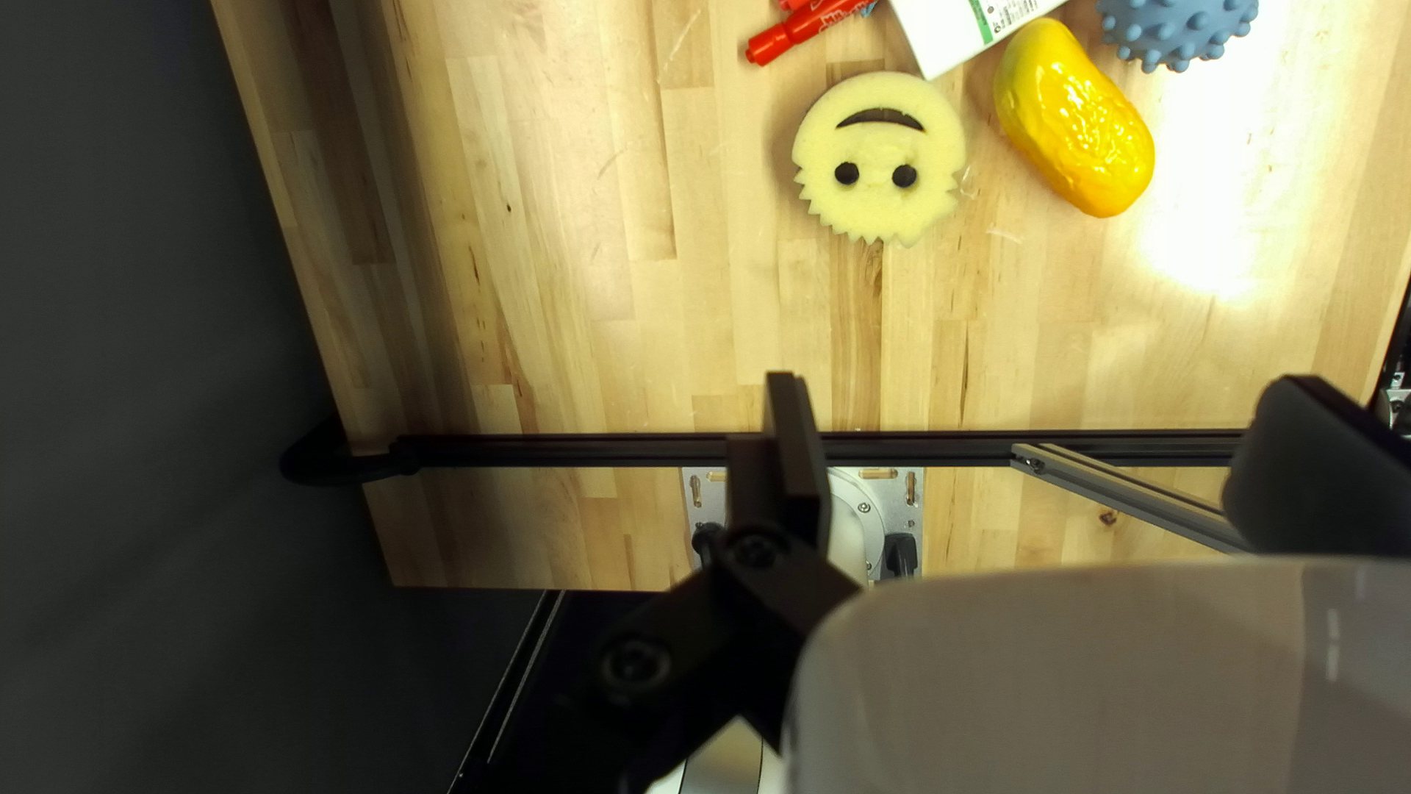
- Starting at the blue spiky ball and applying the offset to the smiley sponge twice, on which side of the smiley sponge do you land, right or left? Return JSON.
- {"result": "left"}
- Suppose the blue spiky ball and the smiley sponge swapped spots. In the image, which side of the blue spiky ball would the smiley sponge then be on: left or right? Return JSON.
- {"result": "right"}
